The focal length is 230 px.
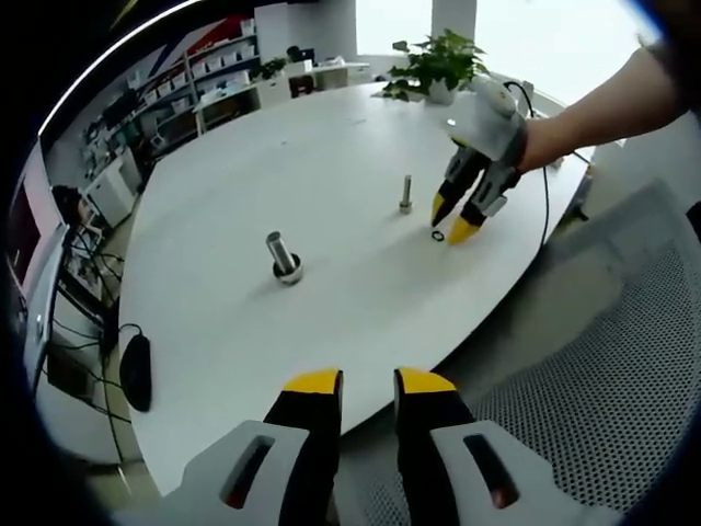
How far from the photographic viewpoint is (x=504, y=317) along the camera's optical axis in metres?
0.237

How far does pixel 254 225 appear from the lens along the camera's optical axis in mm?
338

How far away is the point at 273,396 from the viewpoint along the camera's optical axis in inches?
7.63

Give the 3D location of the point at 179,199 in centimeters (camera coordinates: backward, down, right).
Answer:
(-41.7, -16.6, -46.0)

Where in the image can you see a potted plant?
[438, 66]

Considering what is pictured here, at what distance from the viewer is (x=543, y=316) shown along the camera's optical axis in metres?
0.226

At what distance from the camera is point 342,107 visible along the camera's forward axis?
2.311 ft

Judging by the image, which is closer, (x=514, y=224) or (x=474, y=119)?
(x=474, y=119)

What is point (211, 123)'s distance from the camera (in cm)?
315.0

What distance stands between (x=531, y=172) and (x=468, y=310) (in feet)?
1.521

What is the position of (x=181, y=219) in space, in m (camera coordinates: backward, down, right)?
(-0.368, -0.101, -0.389)

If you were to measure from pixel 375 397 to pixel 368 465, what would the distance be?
0.069 metres

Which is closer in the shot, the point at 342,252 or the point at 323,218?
the point at 342,252

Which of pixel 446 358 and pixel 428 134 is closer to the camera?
pixel 446 358

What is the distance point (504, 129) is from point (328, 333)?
0.269 meters

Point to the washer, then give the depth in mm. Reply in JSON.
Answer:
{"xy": [438, 236], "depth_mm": 310}

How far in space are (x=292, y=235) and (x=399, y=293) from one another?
0.172m

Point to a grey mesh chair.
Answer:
[613, 362]

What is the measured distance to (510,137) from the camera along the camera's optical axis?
0.165m

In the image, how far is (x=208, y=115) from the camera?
300.2 cm
